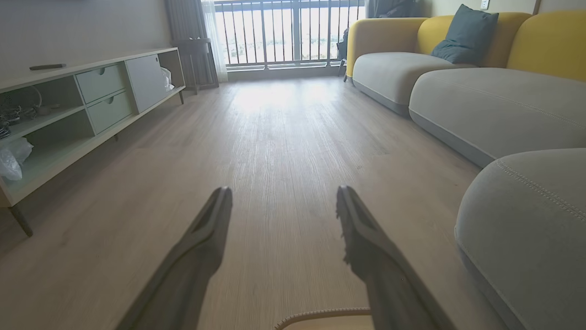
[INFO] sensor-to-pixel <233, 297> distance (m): 0.687
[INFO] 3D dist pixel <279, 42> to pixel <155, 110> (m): 1.874
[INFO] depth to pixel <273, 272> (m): 0.750
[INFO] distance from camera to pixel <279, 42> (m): 3.460
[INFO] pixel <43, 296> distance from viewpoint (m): 0.709
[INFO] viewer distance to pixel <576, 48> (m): 1.174
